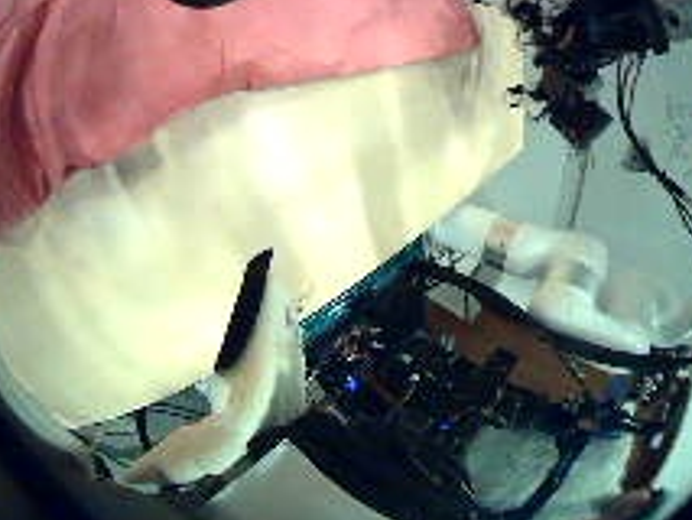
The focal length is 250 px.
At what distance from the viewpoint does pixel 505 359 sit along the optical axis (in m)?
0.29

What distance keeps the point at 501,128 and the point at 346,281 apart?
1.507 ft

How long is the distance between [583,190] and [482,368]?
1062mm

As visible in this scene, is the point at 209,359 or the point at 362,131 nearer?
the point at 362,131

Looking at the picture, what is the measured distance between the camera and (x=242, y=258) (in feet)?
0.79

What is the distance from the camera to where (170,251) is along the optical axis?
196 millimetres

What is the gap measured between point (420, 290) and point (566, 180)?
92.0 cm

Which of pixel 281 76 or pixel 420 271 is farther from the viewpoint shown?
pixel 420 271

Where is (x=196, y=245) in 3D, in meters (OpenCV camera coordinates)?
(-0.133, -0.005, 0.207)

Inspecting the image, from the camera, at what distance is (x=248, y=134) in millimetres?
183

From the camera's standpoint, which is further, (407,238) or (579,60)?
(407,238)

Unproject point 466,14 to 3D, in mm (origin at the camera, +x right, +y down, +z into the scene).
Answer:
(168, -335, 201)

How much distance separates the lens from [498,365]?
286mm

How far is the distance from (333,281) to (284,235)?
99 millimetres

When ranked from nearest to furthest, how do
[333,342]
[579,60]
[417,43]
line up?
[579,60] < [417,43] < [333,342]

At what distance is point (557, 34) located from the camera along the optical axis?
0.380 feet

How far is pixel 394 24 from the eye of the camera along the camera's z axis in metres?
0.17

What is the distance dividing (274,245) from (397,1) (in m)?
0.30

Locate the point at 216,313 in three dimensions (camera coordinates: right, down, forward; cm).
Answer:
(-13.4, 6.3, 25.2)

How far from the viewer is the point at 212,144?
0.17 metres

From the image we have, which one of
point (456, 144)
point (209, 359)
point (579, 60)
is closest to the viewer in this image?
point (579, 60)

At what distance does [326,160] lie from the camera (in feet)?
0.77

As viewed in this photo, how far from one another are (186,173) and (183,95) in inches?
2.61
